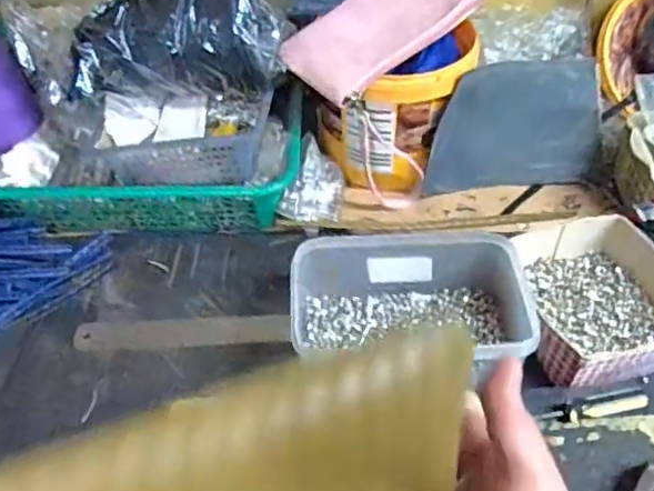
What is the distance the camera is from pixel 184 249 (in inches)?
25.69

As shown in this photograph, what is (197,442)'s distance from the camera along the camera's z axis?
0.641ft

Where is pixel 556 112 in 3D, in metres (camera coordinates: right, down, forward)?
(0.267, -0.154, 0.732)

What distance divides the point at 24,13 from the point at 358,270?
16.80 inches

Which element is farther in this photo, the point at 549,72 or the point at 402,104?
the point at 549,72

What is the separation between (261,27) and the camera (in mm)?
610

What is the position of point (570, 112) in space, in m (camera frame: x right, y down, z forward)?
(0.283, -0.154, 0.734)

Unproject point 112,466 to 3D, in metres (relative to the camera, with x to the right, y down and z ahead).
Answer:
(-0.065, 0.067, 0.188)

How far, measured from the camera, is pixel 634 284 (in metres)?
0.582

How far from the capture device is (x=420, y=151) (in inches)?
27.69

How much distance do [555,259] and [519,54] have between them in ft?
0.878

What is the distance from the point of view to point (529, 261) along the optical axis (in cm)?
60.4

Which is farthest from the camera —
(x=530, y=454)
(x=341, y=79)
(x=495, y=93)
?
(x=495, y=93)

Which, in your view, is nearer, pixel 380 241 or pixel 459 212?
pixel 380 241

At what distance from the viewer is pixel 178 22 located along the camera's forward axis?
60.3cm

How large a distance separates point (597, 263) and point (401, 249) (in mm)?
199

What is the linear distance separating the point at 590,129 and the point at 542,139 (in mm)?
59

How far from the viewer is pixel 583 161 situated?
2.425ft

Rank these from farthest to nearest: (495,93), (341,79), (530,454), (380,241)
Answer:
(495,93) > (341,79) > (380,241) > (530,454)

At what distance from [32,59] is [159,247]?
0.221 metres

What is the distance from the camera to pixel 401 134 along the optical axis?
0.687 meters

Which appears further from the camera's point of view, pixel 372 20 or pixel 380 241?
pixel 372 20

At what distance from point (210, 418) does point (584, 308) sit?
18.26 inches
